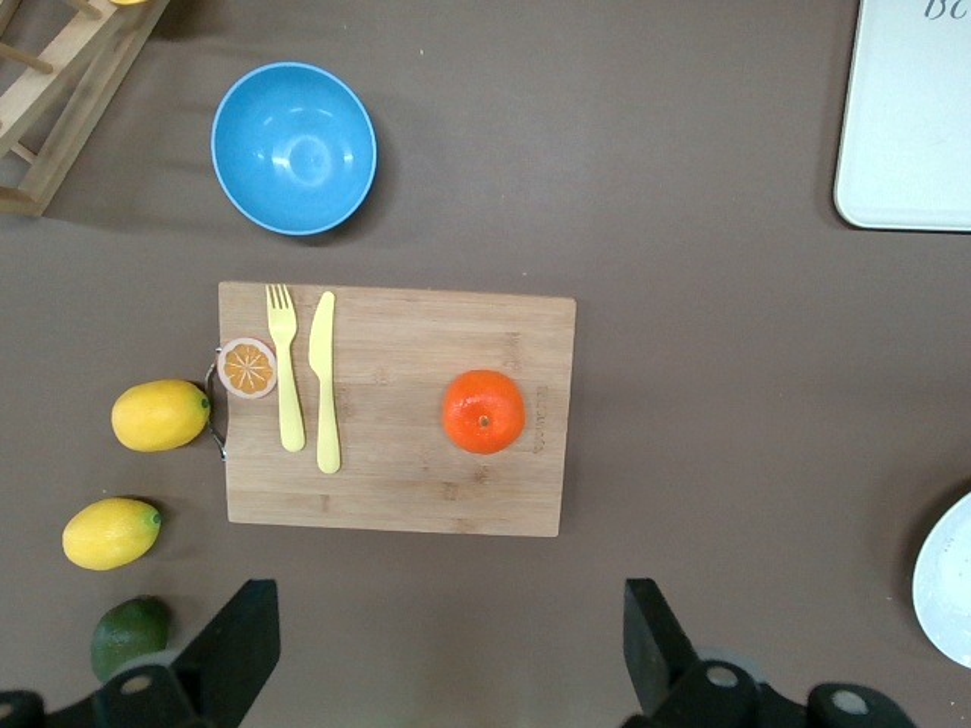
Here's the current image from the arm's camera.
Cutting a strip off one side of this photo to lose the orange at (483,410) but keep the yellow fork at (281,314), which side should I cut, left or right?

right

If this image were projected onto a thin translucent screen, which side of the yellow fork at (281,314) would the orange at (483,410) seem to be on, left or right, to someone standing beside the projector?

right

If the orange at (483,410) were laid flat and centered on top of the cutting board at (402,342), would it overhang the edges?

no

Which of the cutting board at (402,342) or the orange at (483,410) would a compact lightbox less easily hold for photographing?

the cutting board

